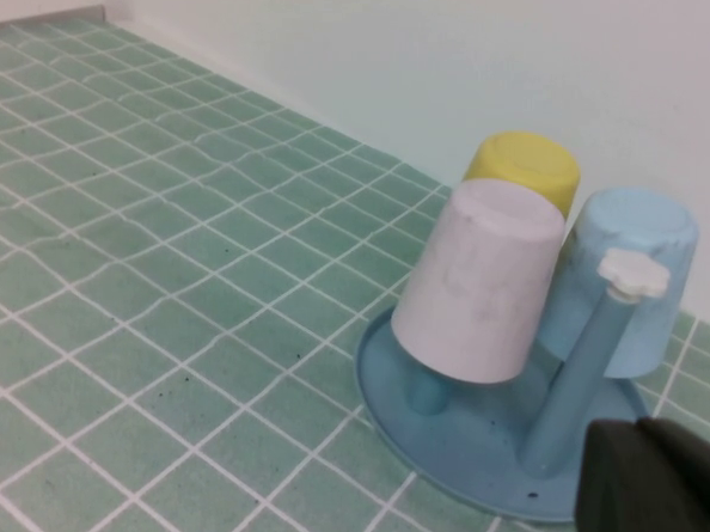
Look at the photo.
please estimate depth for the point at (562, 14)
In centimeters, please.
Its depth is about 55.2 cm.
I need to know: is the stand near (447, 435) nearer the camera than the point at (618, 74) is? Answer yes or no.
Yes
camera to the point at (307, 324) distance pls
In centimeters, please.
Estimated at 46.9 cm.
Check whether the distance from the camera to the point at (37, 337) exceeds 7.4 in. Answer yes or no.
Yes
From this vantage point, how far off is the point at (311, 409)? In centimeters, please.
Looks like 40.8 cm.
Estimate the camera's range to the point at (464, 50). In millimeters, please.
About 612 mm from the camera.
